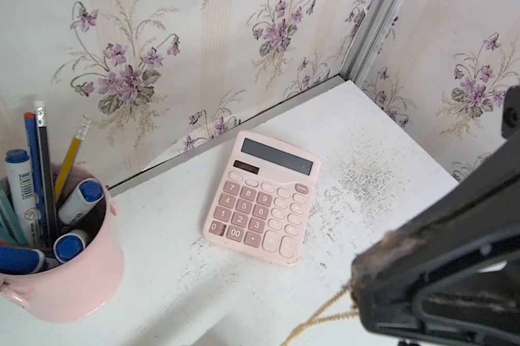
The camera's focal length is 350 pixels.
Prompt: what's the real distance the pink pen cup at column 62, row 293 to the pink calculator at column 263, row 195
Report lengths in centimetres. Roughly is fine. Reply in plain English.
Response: ~23 cm

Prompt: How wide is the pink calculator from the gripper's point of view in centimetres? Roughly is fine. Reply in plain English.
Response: Somewhere near 12 cm.

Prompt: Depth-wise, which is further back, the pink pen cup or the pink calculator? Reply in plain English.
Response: The pink calculator, I'd say.

